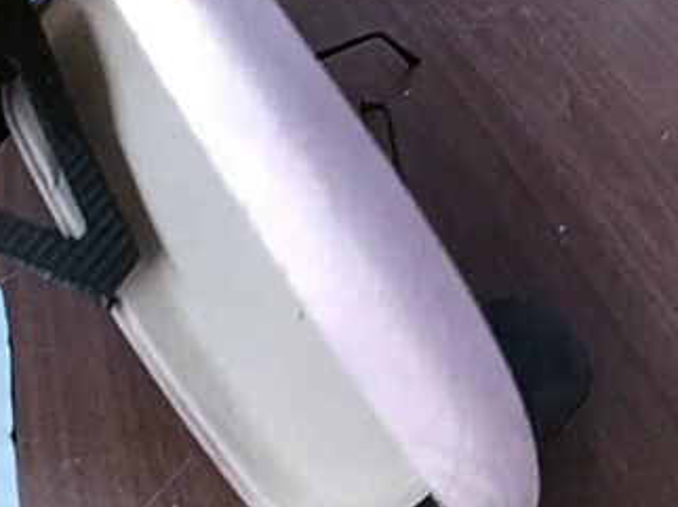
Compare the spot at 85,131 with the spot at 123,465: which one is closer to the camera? The spot at 85,131.
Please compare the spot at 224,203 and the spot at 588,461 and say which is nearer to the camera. The spot at 224,203.
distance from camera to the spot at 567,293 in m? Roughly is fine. 0.34 m.
